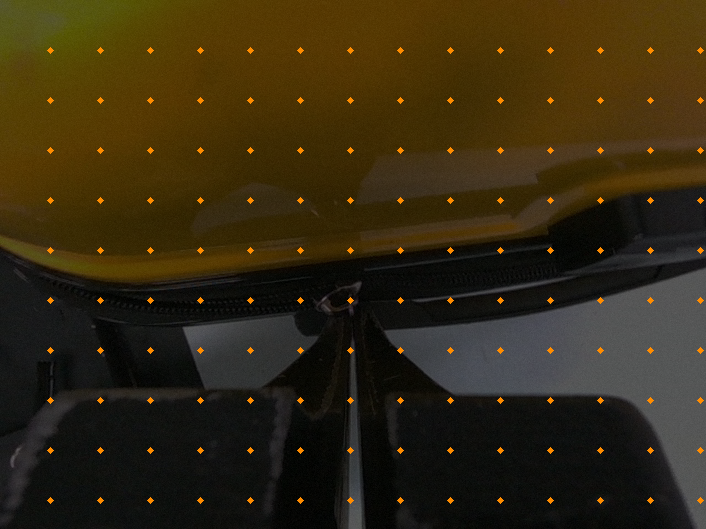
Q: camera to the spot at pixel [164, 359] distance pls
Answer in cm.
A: roughly 25.1 centimeters
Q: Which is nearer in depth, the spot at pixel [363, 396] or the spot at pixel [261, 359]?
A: the spot at pixel [363, 396]
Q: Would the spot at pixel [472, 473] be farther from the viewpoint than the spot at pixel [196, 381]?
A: no
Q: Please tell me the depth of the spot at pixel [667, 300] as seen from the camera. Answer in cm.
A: roughly 29.5 centimeters
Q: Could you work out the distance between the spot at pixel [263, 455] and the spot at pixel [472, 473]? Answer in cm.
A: roughly 1.6 centimeters
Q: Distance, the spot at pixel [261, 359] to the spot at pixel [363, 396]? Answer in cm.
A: roughly 19.0 centimeters
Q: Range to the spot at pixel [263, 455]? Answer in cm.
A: roughly 3.3 centimeters
